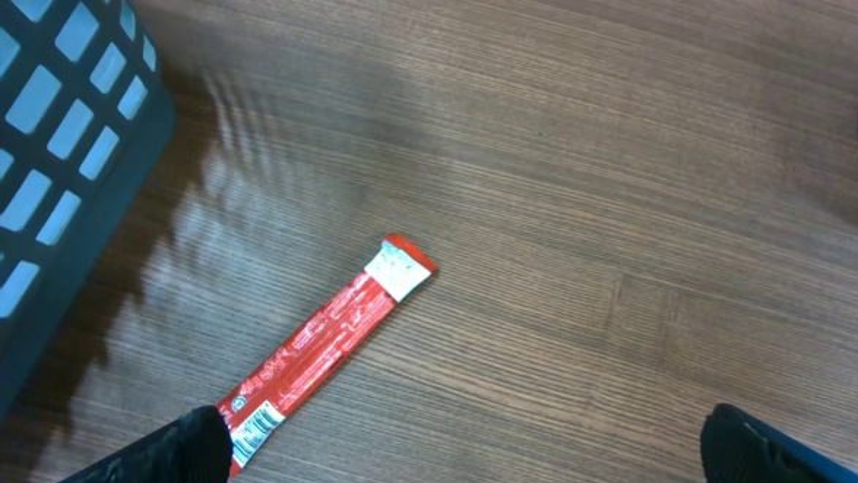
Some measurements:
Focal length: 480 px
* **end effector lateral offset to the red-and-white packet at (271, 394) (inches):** left 4.0
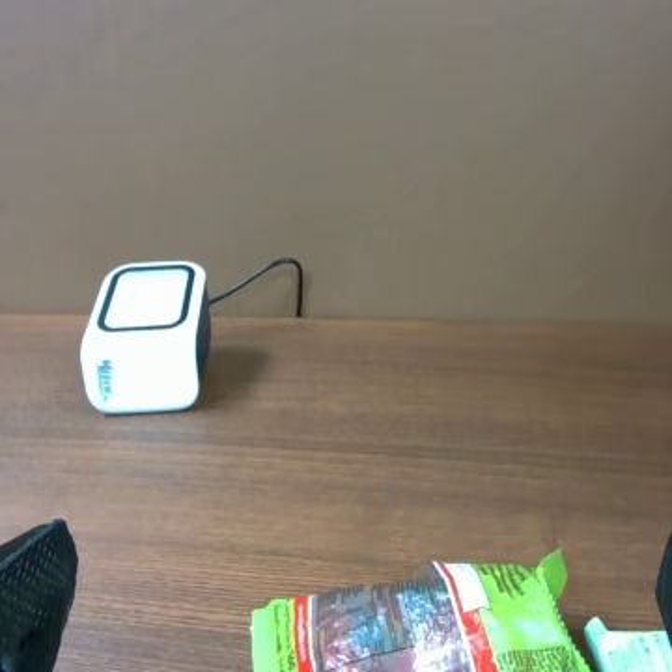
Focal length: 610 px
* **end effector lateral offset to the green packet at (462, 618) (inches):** right 1.5
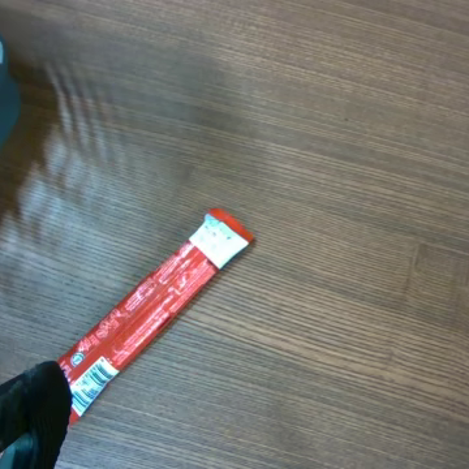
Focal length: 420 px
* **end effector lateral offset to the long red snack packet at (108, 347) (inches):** left 4.0
